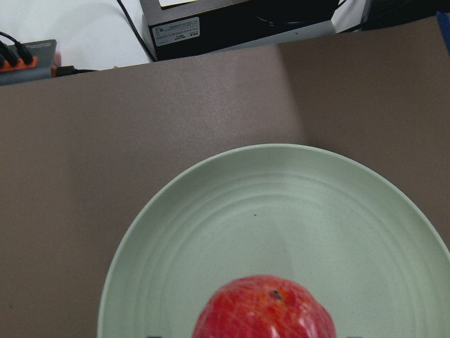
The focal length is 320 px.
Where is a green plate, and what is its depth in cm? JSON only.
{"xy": [300, 214], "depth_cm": 23.6}
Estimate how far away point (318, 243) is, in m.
0.232
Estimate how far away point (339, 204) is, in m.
0.235
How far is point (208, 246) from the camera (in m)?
0.229
